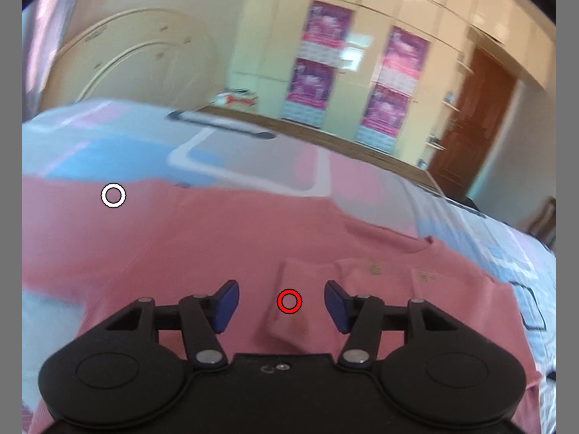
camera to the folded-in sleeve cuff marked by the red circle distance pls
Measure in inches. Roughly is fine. 8
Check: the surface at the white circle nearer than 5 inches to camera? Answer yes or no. no
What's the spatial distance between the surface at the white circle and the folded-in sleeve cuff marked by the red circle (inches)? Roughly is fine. 9
